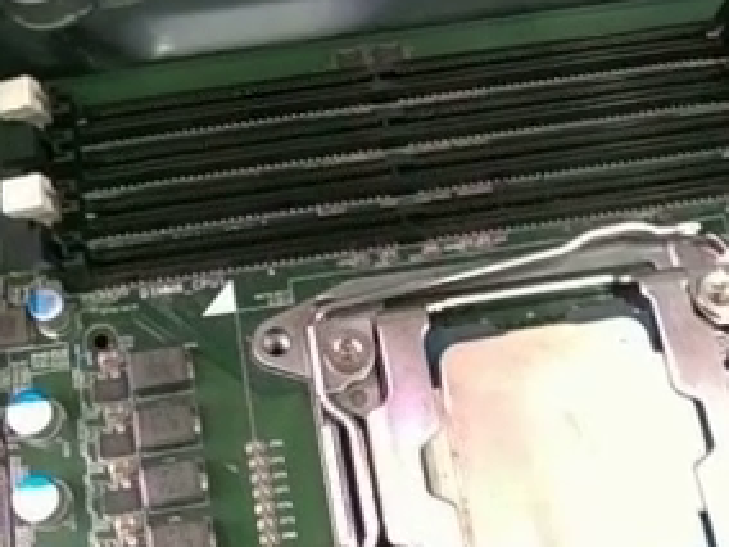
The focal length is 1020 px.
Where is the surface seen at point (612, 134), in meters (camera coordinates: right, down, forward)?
(0.048, -0.027, 0.204)

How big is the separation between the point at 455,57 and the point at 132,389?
92 mm

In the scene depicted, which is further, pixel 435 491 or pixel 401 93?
pixel 401 93

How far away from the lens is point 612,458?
0.584ft

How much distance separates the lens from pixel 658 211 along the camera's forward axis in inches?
7.95

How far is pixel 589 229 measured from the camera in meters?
0.198

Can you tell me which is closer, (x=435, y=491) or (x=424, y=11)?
(x=435, y=491)

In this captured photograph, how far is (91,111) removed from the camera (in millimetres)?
198

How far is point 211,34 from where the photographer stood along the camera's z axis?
0.681 ft

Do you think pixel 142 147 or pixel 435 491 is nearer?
pixel 435 491

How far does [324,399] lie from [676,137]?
0.087 metres

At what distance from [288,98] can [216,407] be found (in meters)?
0.062

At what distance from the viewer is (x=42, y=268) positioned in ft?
0.576

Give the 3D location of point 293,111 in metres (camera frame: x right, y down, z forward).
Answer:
(-0.014, -0.032, 0.202)

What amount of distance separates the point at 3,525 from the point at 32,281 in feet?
0.147

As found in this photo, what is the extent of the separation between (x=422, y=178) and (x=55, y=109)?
71 millimetres

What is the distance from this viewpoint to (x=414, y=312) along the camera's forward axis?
0.616ft

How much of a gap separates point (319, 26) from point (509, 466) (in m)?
0.096

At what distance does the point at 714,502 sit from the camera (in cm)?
17.8

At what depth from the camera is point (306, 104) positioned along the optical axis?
0.663 feet

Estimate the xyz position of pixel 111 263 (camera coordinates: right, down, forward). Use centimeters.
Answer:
(-4.7, -0.2, 18.8)
